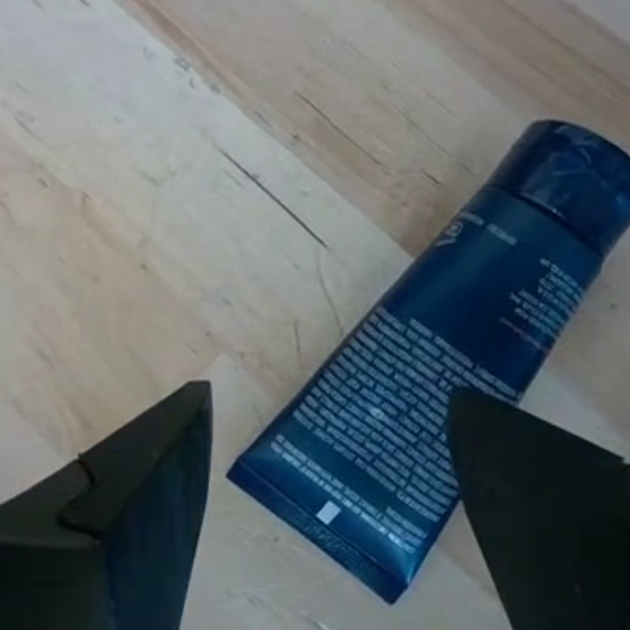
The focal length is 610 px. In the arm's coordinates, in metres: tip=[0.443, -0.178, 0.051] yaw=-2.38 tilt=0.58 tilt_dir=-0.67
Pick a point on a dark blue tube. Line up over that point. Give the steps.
Dark blue tube: pixel (450, 373)
Spot straight below the gripper: (333, 415)
Error right in the image: about 0.026 m
Error up in the image: about 0.008 m
Image right, in the arm's axes = (cos(yaw), sin(yaw)) = (cos(-2.38), sin(-2.38)) = (-0.724, -0.690)
Image up, in the arm's axes = (-sin(yaw), cos(yaw)) = (0.690, -0.724)
Move = error right * image right + error up * image up = 0.026 * (-0.724, -0.690) + 0.008 * (0.690, -0.724) = (-0.013, -0.024) m
New position = tip + move = (0.443, -0.178) + (-0.013, -0.024) = (0.430, -0.202) m
Distance to move = sqrt((-0.013)^2 + (-0.024)^2) = 0.027 m
Lined up to begin with (within 0.02 m)? 0.027 >= 0.02, so no
